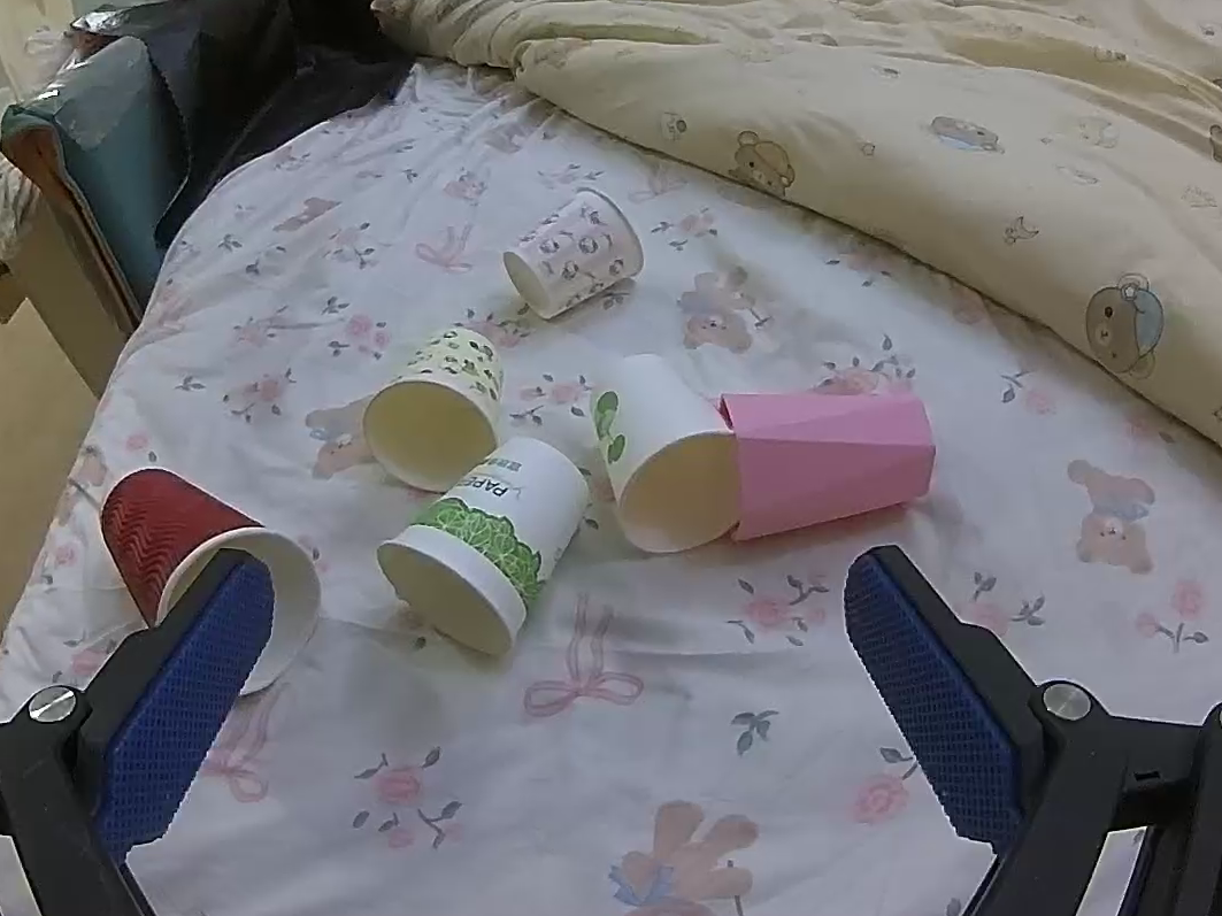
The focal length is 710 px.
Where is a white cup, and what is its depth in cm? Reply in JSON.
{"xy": [474, 562], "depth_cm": 26.5}
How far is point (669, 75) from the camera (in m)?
0.57
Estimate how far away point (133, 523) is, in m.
0.29
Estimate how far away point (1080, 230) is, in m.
0.32
